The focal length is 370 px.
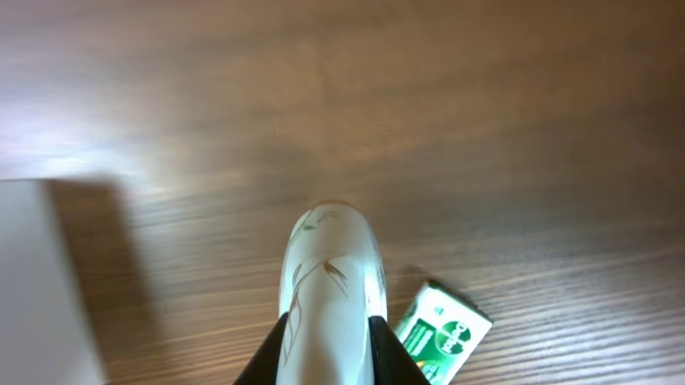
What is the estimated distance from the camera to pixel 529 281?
296 mm

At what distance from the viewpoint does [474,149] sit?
0.946 ft

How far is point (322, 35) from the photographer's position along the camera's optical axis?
0.28 m

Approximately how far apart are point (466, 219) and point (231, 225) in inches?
7.47

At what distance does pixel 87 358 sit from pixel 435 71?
0.37 meters

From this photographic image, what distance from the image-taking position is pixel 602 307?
296 millimetres

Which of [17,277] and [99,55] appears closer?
[17,277]

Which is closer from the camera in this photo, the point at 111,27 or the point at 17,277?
the point at 17,277

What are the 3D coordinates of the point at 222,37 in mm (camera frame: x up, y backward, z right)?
(121, -286, -94)

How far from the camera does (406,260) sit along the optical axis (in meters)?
0.30

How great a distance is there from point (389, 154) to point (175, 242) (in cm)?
19.0

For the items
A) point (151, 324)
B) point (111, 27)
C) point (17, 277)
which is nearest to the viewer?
point (17, 277)

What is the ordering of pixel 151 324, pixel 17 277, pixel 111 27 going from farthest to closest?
pixel 151 324 > pixel 111 27 > pixel 17 277

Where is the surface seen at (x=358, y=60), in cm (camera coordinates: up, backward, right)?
(10.3, -28.5, 1.2)

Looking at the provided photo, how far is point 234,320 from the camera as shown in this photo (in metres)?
0.31

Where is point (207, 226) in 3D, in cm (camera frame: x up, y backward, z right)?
(-2.8, -29.9, -11.1)

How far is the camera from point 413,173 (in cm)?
29.1

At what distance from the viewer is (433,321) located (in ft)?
0.90

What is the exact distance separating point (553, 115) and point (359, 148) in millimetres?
153

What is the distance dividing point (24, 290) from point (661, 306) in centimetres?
49.4

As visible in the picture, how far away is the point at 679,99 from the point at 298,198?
30.5cm

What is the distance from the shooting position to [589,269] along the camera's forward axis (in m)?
0.29
